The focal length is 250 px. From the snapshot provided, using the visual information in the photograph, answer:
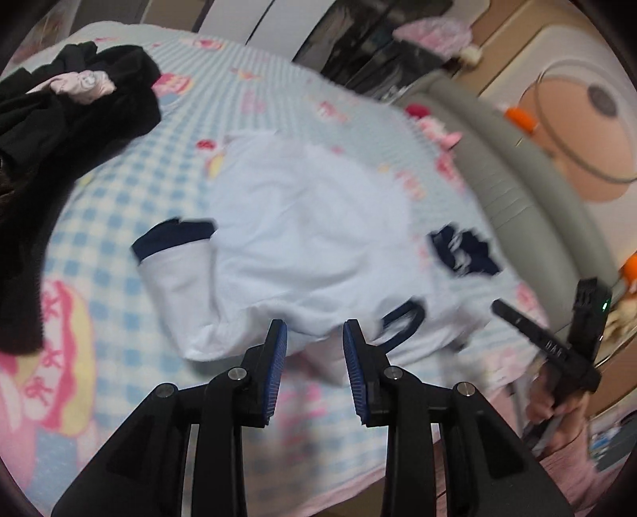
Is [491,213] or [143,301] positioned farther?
[491,213]

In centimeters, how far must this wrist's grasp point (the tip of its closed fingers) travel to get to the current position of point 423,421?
8.4

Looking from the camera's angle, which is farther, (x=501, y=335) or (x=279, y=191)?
(x=501, y=335)

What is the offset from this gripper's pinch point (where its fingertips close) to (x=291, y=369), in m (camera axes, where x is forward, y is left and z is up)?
(0.079, 0.019, -0.061)

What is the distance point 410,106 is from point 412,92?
0.31 metres

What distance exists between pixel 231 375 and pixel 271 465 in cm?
14.6

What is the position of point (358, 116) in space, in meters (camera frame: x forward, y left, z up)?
(0.890, -0.197, 0.627)

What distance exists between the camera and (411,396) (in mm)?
63

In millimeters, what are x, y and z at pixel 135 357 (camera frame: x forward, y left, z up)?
(141, 133, -70)

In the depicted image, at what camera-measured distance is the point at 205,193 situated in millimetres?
268

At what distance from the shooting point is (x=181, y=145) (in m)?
0.29

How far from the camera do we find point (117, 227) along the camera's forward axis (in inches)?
7.07

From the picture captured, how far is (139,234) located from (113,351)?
11.2 cm

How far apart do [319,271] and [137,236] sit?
0.672 feet

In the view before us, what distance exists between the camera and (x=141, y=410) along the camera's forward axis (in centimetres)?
5.2

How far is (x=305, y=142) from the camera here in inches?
19.67

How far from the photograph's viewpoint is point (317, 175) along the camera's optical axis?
431mm

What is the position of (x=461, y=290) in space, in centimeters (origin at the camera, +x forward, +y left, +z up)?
(47.9, -33.8, -5.9)

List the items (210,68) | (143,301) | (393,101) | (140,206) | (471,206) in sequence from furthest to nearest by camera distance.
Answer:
(393,101) > (471,206) > (210,68) > (140,206) > (143,301)

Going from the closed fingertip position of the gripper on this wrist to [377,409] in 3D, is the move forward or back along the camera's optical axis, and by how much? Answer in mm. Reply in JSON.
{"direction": "back", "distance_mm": 67}

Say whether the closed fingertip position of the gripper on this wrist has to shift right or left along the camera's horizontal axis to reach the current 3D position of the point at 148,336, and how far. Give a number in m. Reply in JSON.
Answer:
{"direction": "left", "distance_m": 0.127}

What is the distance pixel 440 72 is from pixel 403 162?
43.21 inches

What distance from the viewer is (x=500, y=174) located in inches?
31.15

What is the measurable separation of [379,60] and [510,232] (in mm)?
1805

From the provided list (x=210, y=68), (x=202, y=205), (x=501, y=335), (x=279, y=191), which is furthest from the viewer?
(x=210, y=68)

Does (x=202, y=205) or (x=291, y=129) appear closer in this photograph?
(x=202, y=205)

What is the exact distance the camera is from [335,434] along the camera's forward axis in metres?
0.19
